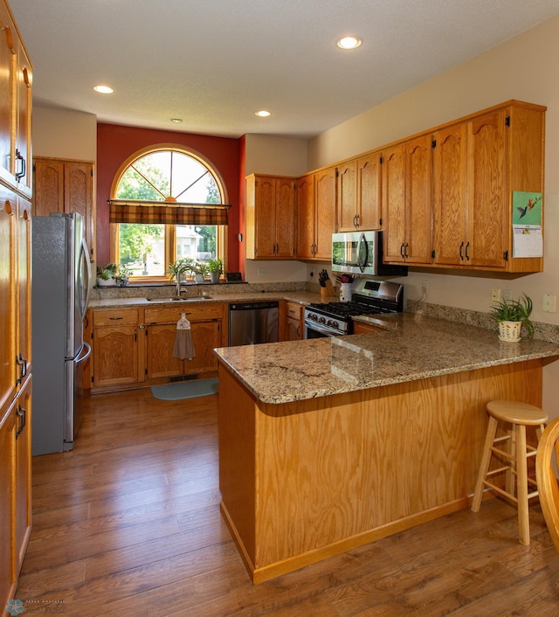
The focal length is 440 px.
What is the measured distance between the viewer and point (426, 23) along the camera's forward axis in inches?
104

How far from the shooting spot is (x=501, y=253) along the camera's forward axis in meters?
2.57

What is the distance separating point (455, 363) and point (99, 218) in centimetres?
425

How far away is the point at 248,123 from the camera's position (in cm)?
480

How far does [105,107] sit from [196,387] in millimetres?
2911

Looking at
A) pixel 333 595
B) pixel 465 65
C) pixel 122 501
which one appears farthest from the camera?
pixel 465 65

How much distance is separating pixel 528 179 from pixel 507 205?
222 millimetres

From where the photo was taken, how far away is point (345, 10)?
252 centimetres

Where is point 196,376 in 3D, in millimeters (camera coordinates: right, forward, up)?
(-909, 4781, -738)

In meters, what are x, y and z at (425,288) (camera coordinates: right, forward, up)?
(1.23, 3.68, 0.16)

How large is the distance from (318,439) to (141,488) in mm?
1295

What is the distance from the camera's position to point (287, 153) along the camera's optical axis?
546cm

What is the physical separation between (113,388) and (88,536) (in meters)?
2.37

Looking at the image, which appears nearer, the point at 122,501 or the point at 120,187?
the point at 122,501

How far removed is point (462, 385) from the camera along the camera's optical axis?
2346 millimetres

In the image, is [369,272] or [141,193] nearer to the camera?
[369,272]

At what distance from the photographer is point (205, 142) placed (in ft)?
17.6

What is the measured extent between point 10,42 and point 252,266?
12.9 feet

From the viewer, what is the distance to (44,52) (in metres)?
3.11

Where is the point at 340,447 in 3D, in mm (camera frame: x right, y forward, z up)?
(283, 2043, -645)

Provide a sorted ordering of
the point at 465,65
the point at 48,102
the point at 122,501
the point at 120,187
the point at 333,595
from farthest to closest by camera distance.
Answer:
the point at 120,187 → the point at 48,102 → the point at 465,65 → the point at 122,501 → the point at 333,595

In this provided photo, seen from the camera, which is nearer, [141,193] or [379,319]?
[379,319]

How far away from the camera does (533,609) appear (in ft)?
5.75
